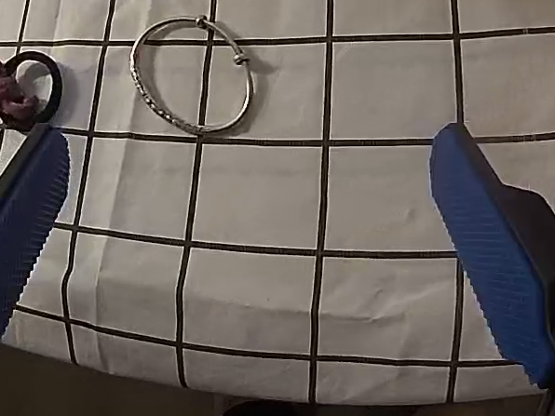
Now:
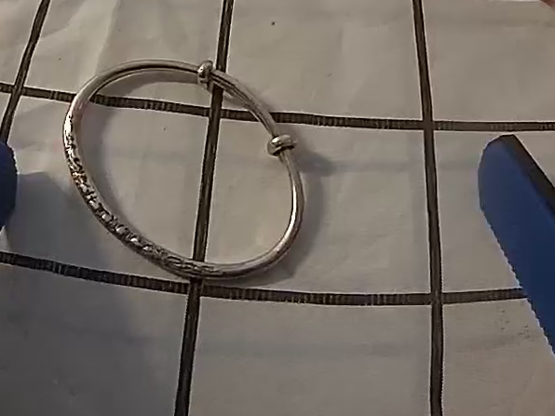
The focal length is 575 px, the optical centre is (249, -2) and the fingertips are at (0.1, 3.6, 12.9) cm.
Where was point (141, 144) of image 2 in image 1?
[171, 64]
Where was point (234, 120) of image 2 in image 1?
[219, 46]
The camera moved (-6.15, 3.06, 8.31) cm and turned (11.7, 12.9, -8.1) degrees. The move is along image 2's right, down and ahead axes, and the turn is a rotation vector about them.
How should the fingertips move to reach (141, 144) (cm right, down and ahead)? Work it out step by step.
In image 1: (171, 64)
Lens distortion: small
With the camera's turn undone = (171, 64) rotated by (-11.7, -12.9, 8.1) degrees = (7, 173)
Parallax in x = 7 - 141 = -134 px
Pixels from centre = 7 - 249 = -242 px
Depth = (focal length · move right - pixels from centre · move ahead) / parallax = (575 · (-6.15) - (-242) · 8.31) / (-134) = (-3536.25 - (-2011.02)) / (-134) = -1525.23 / (-134) = 11.4 cm
Right of the camera = (x - centre x) · depth / focal length = (141 - 249) · 11.4 / 575 = -2.1 cm
Down from the camera = (y - centre y) · depth / focal length = (144 - (-2)) · 11.4 / 575 = 2.9 cm
From the fingertips = (right, down, depth) - fingertips = (-2.1, 2.9, 11.4) - (0.1, 3.6, 12.9) = (-2.2, -0.7, -1.5) cm
Between the fingers? maybe
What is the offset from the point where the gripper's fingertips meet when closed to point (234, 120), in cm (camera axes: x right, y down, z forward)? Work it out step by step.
In image 1: (219, 46)
Lens distortion: small
With the camera's turn undone = (219, 46) rotated by (-11.7, -12.9, 8.1) degrees = (66, 158)
Parallax in x = 66 - 234 = -168 px
Pixels from centre = 66 - 249 = -183 px
Depth = (focal length · move right - pixels from centre · move ahead) / parallax = (575 · (-6.15) - (-183) · 8.31) / (-168) = (-3536.25 - (-1520.73)) / (-168) = -2015.52 / (-168) = 12.0 cm
Right of the camera = (x - centre x) · depth / focal length = (234 - 249) · 12.0 / 575 = -0.3 cm
Down from the camera = (y - centre y) · depth / focal length = (120 - (-2)) · 12.0 / 575 = 2.5 cm
From the fingertips = (right, down, depth) - fingertips = (-0.3, 2.5, 12.0) - (0.1, 3.6, 12.9) = (-0.4, -1.1, -0.9) cm
Between the fingers? maybe
